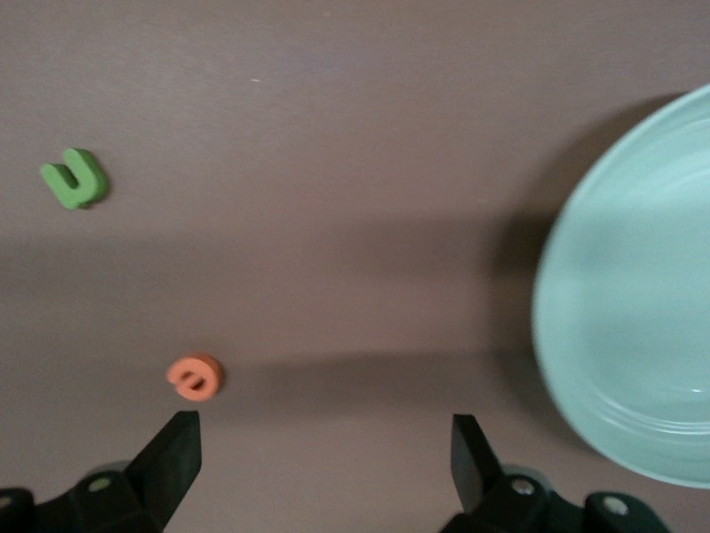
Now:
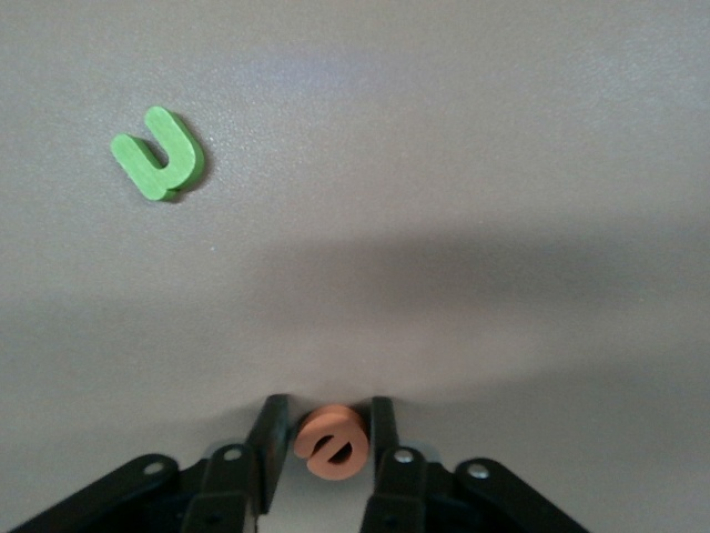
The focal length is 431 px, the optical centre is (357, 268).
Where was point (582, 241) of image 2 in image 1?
[359, 260]
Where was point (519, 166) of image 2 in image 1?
[317, 206]
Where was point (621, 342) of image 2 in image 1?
[384, 329]
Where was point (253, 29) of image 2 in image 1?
[139, 98]
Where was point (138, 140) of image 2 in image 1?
[58, 169]
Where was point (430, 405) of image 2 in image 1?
[256, 360]
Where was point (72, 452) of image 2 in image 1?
[16, 371]
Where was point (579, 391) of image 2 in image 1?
[356, 359]
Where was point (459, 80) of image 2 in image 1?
[278, 145]
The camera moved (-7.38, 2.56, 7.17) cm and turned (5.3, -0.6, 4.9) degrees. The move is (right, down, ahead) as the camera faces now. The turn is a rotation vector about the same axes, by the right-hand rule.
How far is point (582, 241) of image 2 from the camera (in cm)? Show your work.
In image 1: (359, 260)
Lens distortion: small
Corrected for the turn = (359, 260) rotated by (-5.3, 0.6, -4.9) degrees = (365, 300)
Parallax in x = 365 - 582 = -217 px
Pixels from centre = 365 - 357 = 8 px
Depth = (focal length × move right - pixels from centre × move ahead) / parallax = (431 × (-7.38) - 8 × 7.17) / (-217) = (-3180.78 - 57.36) / (-217) = -3238.14 / (-217) = 14.9 cm
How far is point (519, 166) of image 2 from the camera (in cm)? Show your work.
In image 1: (317, 206)
Lens distortion: small
Corrected for the turn = (317, 206) rotated by (-5.3, 0.6, -4.9) degrees = (318, 250)
Parallax in x = 318 - 519 = -201 px
Pixels from centre = 318 - 357 = -39 px
Depth = (focal length × move right - pixels from centre × move ahead) / parallax = (431 × (-7.38) - (-39) × 7.17) / (-201) = (-3180.78 - (-279.63)) / (-201) = -2901.15 / (-201) = 14.4 cm
